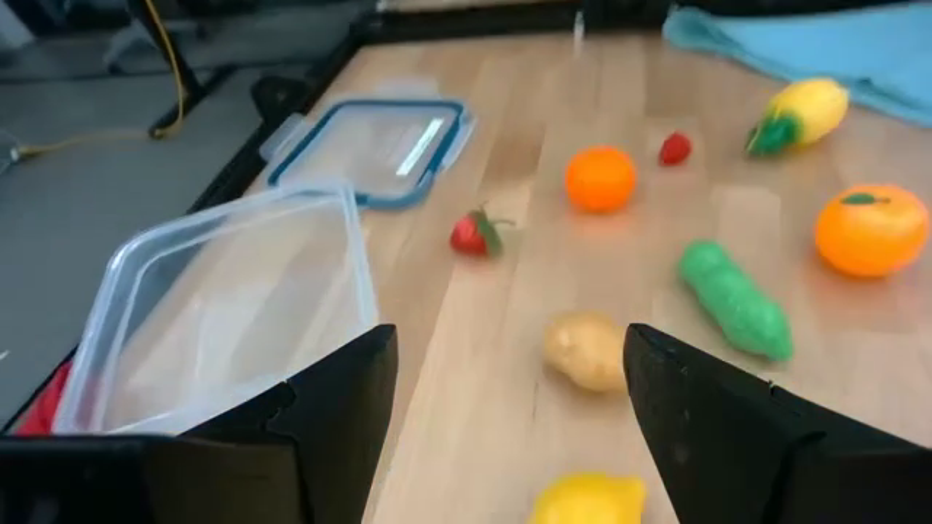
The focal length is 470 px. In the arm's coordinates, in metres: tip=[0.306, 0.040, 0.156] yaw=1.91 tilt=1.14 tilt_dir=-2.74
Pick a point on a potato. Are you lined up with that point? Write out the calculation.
Potato: pixel (586, 351)
Spot straight below the gripper: below the image
Gap right in the image: about 0.034 m
Gap up in the image: about 0.084 m
Image right, in the arm's axes = (cos(yaw), sin(yaw)) = (cos(1.91), sin(1.91)) = (-0.333, 0.943)
Image up, in the arm's axes = (-sin(yaw), cos(yaw)) = (-0.943, -0.333)
Move = gap right * image right + gap up * image up = 0.034 * (-0.333, 0.943) + 0.084 * (-0.943, -0.333) = (-0.091, 0.004) m
Target = tip + move = (0.306, 0.040) + (-0.091, 0.004) = (0.215, 0.044) m
Length of the move = sqrt((-0.091)^2 + 0.004^2) = 0.091 m
Lined up (within 0.02 m)? 0.091 >= 0.02, so no
